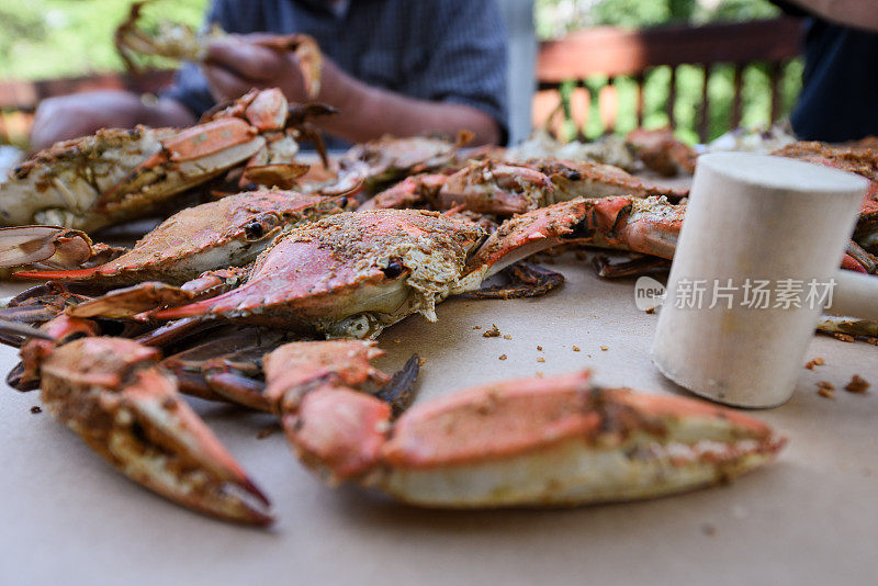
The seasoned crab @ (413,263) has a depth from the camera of 0.210 metres.
